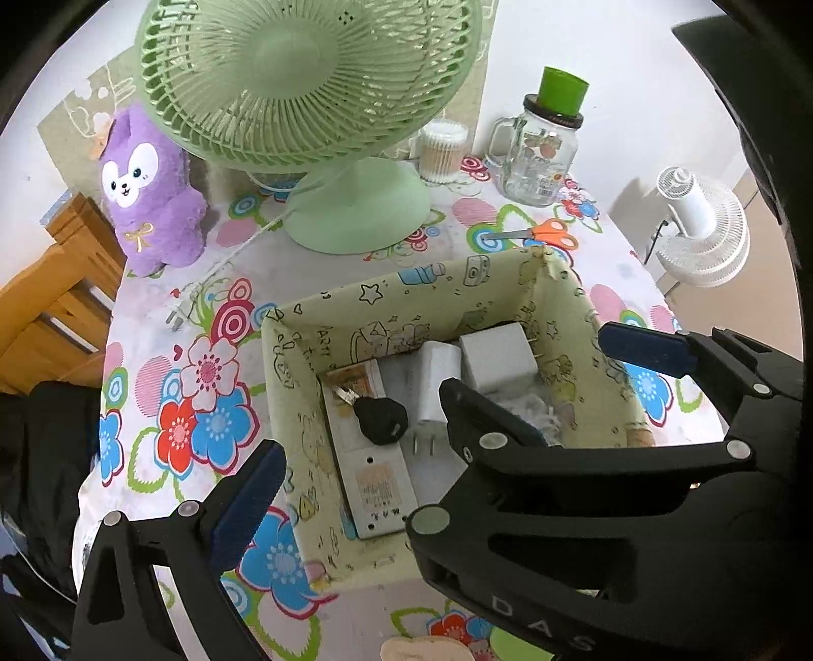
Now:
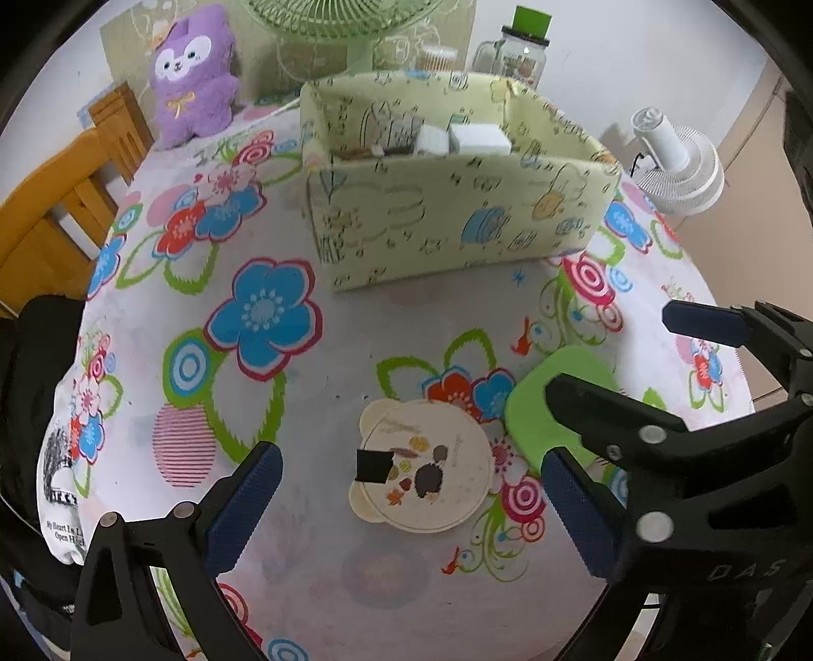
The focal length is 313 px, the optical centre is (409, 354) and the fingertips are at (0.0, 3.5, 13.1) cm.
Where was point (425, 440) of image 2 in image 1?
out of view
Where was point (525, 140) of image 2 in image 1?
[554, 346]
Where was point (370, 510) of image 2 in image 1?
out of view
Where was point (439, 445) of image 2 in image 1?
out of view
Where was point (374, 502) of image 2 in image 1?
out of view
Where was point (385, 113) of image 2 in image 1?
[379, 332]
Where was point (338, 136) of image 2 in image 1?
[323, 356]
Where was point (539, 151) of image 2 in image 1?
[567, 378]
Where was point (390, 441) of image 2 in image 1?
out of view
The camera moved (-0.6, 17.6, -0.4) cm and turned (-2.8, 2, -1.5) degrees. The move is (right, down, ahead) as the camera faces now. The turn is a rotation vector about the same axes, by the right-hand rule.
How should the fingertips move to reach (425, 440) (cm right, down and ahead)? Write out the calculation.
In image 1: out of view, so can't triangulate
Depth by eye ≈ 16.3 cm
Right of the camera = (x - centre x) × depth / focal length = (425 - 409) × 16.3 / 313 = 0.8 cm
Down from the camera = (y - centre y) × depth / focal length = (440 - 354) × 16.3 / 313 = 4.5 cm
Offset = (right, down, depth) - fingertips = (0.8, 4.5, 16.3) - (0.0, 3.5, 13.1) = (0.8, 1.0, 3.2) cm
Between the fingers? no
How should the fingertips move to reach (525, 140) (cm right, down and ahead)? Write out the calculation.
In image 1: (554, 346)
Lens distortion: too large to triangulate
Depth by eye ≈ 21.5 cm
Right of the camera ≈ 10.3 cm
Down from the camera ≈ -19.1 cm
Offset = (right, down, depth) - fingertips = (10.3, -19.1, 21.5) - (0.0, 3.5, 13.1) = (10.3, -22.6, 8.4) cm
Between the fingers? no
